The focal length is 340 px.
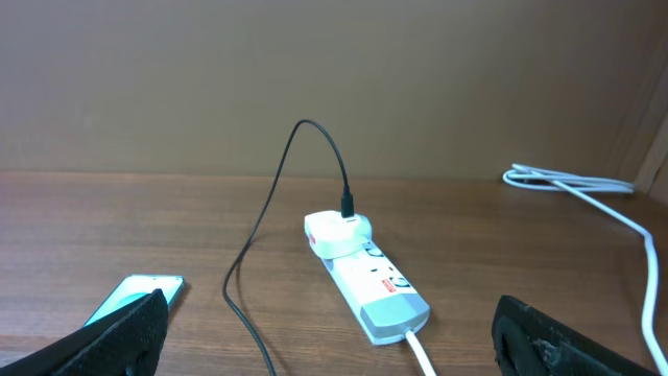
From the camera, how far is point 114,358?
73 mm

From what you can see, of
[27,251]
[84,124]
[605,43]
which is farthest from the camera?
[84,124]

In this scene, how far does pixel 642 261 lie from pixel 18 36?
98.5 cm

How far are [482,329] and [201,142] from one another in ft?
1.778

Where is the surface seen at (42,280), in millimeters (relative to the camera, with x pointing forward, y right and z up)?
(376, -323, -105)

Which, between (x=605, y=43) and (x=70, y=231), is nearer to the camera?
(x=70, y=231)

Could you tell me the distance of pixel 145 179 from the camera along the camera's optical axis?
24.75 inches

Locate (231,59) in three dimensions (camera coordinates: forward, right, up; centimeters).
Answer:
(56.6, -16.7, 21.5)

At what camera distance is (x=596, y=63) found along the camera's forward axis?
55.8 cm

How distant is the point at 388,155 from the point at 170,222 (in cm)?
38.8

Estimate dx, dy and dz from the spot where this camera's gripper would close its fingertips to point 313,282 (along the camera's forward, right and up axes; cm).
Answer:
(28.7, -1.9, -7.3)

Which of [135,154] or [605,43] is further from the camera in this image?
[135,154]

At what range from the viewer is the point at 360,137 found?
0.623 m

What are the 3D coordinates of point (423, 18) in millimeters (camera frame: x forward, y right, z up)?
(534, 147, 268)

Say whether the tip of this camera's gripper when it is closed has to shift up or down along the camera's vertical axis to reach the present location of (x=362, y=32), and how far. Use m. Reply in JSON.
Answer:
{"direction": "up", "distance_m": 0.284}

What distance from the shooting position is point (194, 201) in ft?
1.816

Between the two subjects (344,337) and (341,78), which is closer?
(344,337)

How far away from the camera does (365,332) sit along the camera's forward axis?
0.317 meters

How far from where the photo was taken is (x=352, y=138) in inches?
24.52

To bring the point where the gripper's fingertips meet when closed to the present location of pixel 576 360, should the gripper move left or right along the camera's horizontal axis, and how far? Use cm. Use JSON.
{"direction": "right", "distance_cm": 4.7}

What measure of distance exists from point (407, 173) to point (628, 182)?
16.68 inches

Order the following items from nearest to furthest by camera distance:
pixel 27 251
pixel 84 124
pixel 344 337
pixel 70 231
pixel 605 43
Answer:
pixel 344 337 < pixel 27 251 < pixel 70 231 < pixel 605 43 < pixel 84 124

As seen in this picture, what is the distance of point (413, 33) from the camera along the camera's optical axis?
1.789ft

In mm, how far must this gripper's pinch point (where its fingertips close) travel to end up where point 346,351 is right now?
234

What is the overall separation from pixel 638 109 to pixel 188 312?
2.541 feet

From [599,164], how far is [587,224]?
20.0 centimetres

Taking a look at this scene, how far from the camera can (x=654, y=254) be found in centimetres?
42.4
